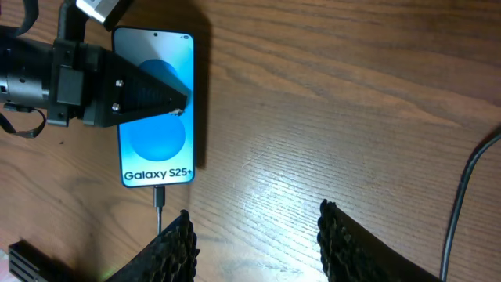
Prompt: Verify: TCP axis passes within 4.2cm of the phone. Return a boolean.
Response: False

Prompt: How far back from the lens is the phone? A rough figure will do.
Response: 25cm.

